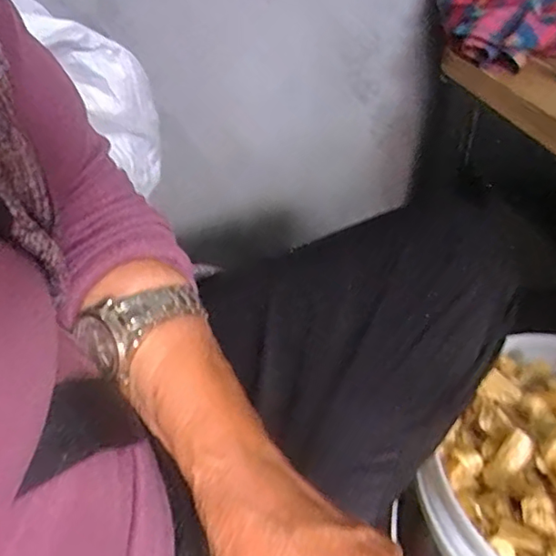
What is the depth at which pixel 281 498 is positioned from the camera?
0.249 metres

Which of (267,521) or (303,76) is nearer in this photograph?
(267,521)

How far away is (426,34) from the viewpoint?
2.068 feet

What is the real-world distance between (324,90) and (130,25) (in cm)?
24.1

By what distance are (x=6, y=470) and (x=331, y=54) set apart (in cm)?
61.7

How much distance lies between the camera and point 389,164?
70.8cm

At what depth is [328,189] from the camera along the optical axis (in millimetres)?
732

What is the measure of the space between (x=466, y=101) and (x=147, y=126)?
13.54 inches

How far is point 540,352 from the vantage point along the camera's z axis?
555 millimetres

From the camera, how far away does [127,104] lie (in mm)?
506

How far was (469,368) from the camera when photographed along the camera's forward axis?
40.7 cm

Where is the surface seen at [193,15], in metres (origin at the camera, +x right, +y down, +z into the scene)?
(-0.098, -0.304, 0.633)

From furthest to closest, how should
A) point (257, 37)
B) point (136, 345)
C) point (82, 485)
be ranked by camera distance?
point (257, 37)
point (136, 345)
point (82, 485)

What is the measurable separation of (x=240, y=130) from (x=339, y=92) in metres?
0.137

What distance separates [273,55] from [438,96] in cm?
20.7

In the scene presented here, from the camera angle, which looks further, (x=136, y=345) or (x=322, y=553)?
(x=136, y=345)

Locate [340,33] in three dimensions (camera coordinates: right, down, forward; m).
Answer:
(0.077, -0.302, 0.665)

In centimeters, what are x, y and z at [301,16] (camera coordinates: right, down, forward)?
(2.8, -31.6, 65.4)

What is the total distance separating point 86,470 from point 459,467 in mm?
318

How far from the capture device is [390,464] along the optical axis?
43.3cm

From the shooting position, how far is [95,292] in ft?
0.935

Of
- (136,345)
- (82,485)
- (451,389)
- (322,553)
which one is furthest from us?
(451,389)

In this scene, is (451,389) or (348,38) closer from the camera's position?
(451,389)
